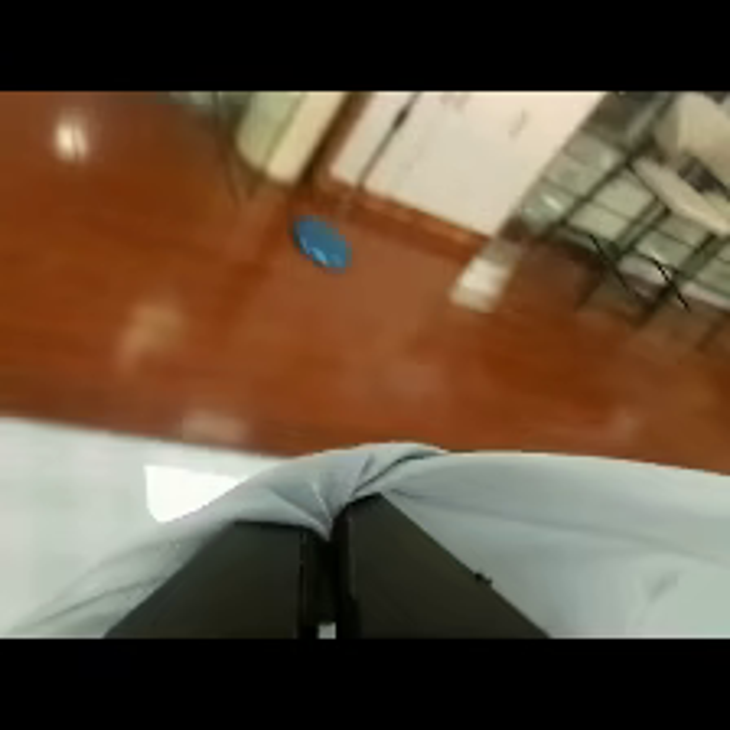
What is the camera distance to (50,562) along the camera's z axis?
67.1 cm

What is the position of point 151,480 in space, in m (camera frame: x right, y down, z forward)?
(-0.188, 0.103, 0.780)

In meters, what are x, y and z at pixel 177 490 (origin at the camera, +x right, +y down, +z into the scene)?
(-0.163, 0.114, 0.787)

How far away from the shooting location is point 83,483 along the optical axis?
74.0cm

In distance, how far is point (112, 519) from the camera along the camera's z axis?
729mm

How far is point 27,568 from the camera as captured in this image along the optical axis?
0.658 m

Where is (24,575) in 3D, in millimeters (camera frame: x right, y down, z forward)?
(-264, 165, 653)

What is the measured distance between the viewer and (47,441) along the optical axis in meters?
0.750

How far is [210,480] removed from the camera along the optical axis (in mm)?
816

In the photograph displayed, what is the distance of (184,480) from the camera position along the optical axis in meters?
0.800

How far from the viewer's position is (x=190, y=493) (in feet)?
2.603

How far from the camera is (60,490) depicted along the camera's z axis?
2.369 feet
